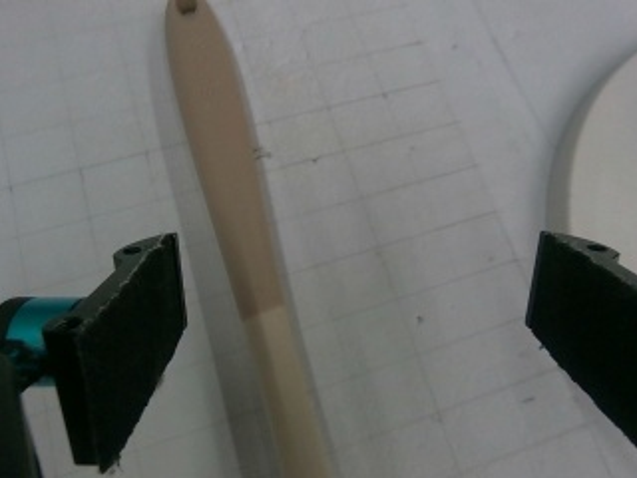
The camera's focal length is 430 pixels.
Operator: please estimate depth for the surface at x=403, y=50
(Unit: metres)
Robot: Maybe 0.179 metres.
Operator: how far apart the spoon handle at x=231, y=200 and the surface at x=24, y=251
(Unit: metres)
Robot: Best guess: 0.074 metres.
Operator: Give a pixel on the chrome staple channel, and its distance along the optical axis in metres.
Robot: I can't find the chrome staple channel in this picture.
